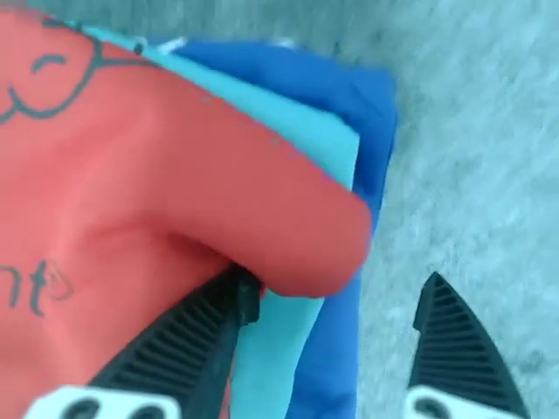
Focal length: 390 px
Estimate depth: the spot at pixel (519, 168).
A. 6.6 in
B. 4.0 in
A
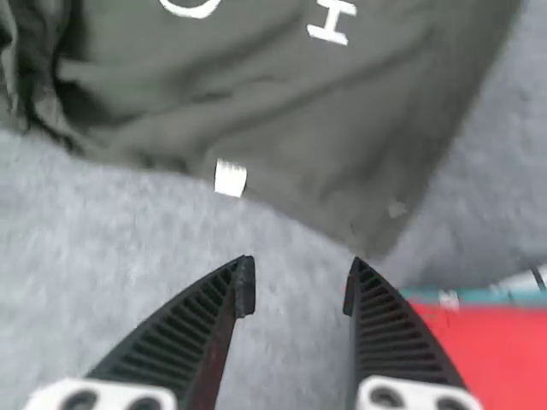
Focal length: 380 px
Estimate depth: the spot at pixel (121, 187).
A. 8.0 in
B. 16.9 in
A
